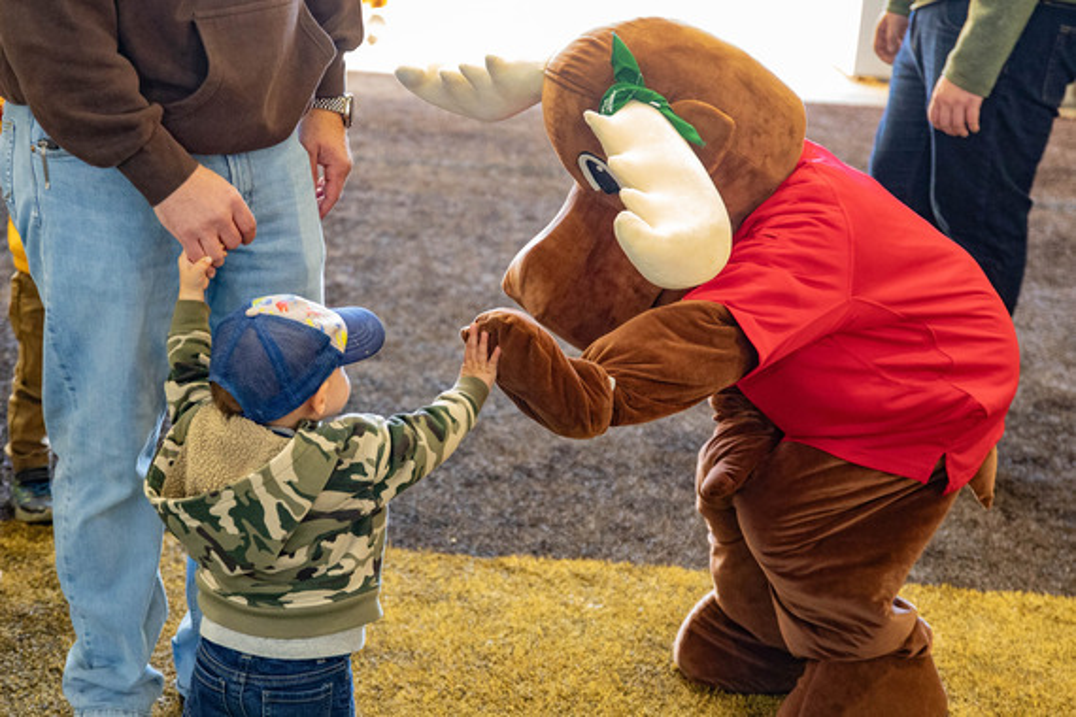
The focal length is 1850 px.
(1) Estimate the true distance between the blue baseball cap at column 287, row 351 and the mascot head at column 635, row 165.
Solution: 0.58 m.
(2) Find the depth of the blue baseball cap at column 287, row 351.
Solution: 2.70 m.
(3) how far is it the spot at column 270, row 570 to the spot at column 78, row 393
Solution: 0.45 m.
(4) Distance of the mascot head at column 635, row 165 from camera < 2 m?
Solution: No.
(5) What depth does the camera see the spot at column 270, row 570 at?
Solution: 2.77 m.
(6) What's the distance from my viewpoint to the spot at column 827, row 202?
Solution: 2.91 m.
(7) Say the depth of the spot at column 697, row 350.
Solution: 2.78 m.
